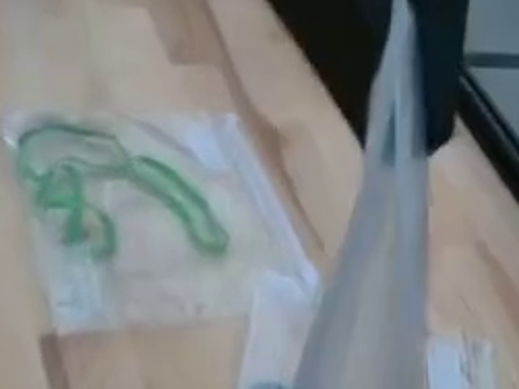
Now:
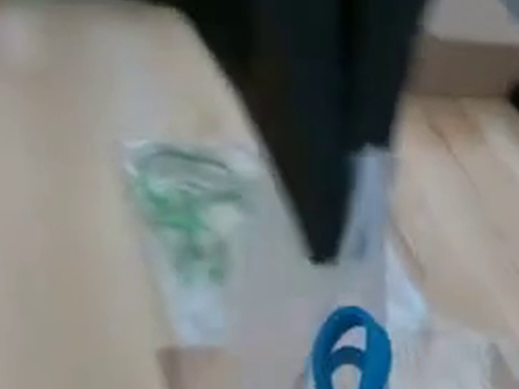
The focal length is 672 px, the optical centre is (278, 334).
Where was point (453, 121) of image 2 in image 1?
hidden
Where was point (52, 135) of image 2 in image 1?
out of view
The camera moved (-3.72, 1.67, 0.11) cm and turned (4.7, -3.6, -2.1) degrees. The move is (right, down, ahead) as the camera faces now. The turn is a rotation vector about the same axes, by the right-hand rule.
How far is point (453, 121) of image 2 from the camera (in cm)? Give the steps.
Same point in image 1: hidden, so can't triangulate
Estimated depth ≈ 53.9 cm
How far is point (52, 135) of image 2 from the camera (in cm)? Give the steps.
Same point in image 1: out of view, so can't triangulate
Estimated depth ≈ 40.7 cm
